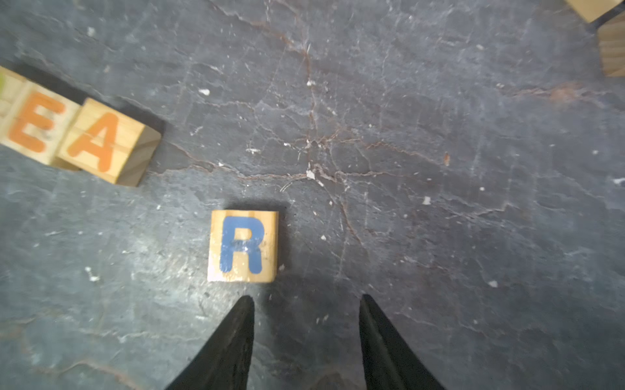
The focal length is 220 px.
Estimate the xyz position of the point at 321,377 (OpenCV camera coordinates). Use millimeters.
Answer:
(7, 87, 108)

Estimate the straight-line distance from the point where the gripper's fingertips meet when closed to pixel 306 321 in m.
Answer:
0.02

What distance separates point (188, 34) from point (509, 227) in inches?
8.05

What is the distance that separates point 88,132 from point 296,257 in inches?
4.43

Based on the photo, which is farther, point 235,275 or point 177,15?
point 177,15

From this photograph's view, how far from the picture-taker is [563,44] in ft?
0.43

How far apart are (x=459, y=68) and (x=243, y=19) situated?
12.8 centimetres

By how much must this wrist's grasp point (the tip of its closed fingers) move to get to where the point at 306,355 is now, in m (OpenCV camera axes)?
(-0.001, 0.027, 0.013)

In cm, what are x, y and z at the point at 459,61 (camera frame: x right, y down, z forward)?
(8.9, -7.0, 12.8)

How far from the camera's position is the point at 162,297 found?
4.28 inches

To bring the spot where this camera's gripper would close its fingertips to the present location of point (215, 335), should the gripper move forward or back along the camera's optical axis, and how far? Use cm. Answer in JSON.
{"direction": "back", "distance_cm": 2.4}

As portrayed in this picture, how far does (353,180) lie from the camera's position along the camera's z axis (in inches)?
4.66

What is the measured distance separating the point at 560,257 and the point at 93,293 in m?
0.24

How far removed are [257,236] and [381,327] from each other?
2.33 inches

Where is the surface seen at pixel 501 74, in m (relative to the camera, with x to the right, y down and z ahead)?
(0.114, -0.063, 0.128)

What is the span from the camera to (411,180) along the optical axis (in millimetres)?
120

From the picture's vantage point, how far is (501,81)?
0.418 feet

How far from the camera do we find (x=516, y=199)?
0.396 ft

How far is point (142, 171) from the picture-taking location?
113 mm

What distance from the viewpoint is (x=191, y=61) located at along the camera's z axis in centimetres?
12.2

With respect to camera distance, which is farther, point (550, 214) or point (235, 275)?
point (550, 214)

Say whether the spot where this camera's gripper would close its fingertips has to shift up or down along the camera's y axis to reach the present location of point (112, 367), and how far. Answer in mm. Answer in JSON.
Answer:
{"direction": "down", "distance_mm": 30}

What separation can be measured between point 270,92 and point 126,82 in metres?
0.08

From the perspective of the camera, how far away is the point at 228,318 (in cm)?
8.1
